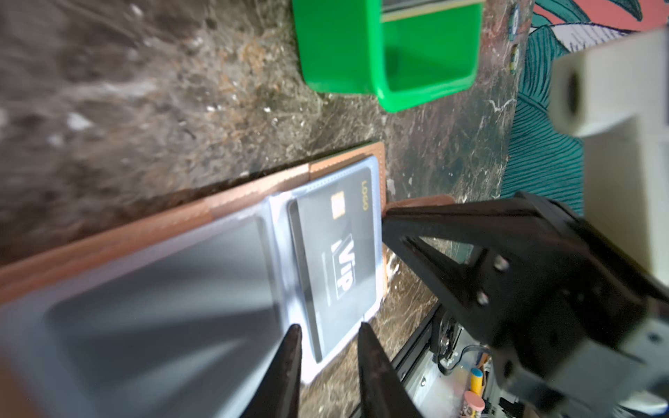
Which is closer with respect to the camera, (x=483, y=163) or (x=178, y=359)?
(x=178, y=359)

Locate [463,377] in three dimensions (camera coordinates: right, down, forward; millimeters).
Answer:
(308, 371, 529)

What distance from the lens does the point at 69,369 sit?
0.053 metres

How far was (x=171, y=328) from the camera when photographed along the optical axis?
67 mm

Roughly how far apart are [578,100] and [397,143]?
84 millimetres

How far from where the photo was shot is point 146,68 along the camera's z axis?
6.1cm

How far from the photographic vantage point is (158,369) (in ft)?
0.217

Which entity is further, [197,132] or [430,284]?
[430,284]

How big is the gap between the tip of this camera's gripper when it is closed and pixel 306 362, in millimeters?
32

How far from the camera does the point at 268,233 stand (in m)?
0.085

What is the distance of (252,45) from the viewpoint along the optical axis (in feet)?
0.259

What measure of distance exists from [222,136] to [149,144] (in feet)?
0.066

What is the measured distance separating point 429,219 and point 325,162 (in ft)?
0.226

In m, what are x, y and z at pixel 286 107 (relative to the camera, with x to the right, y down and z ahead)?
(-0.016, -0.035, 0.092)

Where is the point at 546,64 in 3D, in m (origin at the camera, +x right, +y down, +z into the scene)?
(0.426, -0.249, 0.455)

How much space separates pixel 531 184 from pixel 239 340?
0.637 meters

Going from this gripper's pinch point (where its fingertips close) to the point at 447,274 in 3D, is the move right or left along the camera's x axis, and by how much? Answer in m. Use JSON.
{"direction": "right", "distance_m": 0.074}

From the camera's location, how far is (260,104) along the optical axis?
8.4 centimetres

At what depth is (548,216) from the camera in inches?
4.63

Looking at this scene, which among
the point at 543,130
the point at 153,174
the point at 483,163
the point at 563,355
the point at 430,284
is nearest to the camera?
the point at 153,174

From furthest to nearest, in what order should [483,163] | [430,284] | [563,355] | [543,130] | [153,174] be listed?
[543,130], [483,163], [430,284], [563,355], [153,174]

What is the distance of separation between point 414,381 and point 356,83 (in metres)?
0.307

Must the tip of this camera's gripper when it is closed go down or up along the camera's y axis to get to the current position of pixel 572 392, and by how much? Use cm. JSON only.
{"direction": "down", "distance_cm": 1.7}

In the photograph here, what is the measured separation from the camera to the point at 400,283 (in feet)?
0.659

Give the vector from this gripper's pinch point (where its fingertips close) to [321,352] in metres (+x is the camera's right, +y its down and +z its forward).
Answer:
(-0.002, 0.022, 0.027)

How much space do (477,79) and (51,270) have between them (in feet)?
1.085

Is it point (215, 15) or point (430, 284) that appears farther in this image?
point (430, 284)
